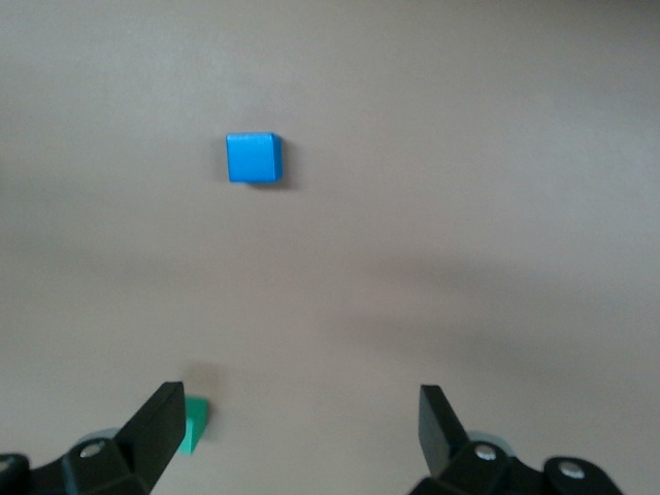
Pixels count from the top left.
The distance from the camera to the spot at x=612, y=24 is 417 mm.
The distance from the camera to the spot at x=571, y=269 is 477 mm.
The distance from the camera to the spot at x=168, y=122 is 452 mm.
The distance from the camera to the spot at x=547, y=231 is 468 mm.
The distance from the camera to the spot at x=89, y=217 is 480 mm.
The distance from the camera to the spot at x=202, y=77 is 440 mm.
